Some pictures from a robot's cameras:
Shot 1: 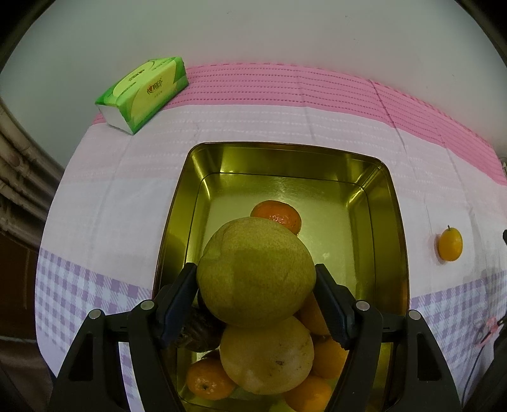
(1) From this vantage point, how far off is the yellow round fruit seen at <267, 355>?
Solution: about 94 millimetres
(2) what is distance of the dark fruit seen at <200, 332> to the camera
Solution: about 110 millimetres
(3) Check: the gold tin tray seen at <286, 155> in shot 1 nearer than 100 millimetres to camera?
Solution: nope
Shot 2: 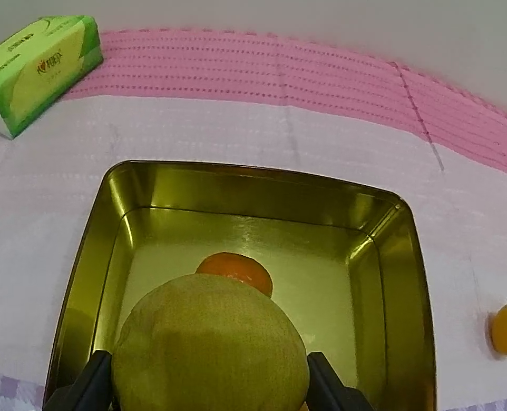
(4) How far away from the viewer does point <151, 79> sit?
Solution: about 292 millimetres
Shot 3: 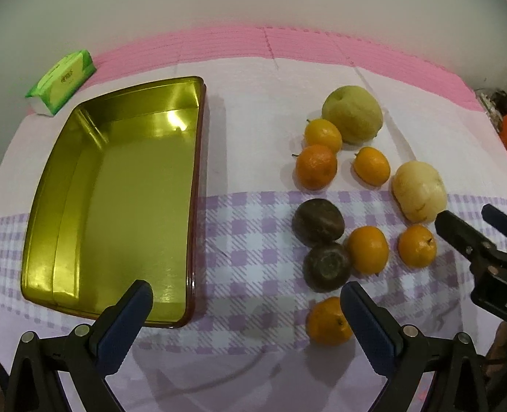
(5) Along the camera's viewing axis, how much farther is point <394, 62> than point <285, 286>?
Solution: about 172 millimetres
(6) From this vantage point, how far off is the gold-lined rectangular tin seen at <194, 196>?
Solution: about 151 millimetres
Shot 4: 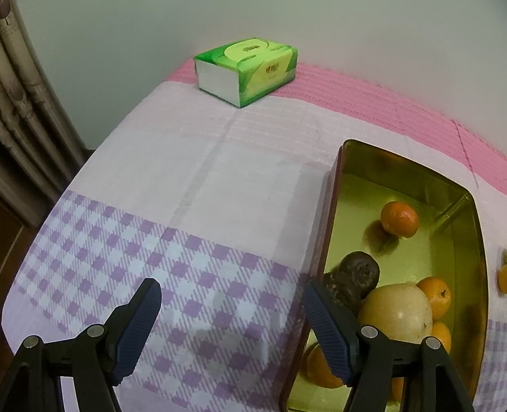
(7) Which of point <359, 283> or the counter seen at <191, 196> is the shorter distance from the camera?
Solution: point <359, 283>
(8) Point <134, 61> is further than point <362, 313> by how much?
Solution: about 335 millimetres
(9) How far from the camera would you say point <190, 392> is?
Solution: about 137 millimetres
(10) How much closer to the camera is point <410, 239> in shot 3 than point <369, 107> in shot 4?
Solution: 172 millimetres
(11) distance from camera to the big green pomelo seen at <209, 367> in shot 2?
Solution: about 73 millimetres
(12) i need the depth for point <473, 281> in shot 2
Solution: about 217 millimetres
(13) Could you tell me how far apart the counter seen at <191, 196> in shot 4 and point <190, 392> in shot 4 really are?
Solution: about 176 millimetres
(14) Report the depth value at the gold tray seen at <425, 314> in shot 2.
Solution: about 144 millimetres
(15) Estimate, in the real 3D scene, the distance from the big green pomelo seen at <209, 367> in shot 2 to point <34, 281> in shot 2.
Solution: about 158 millimetres
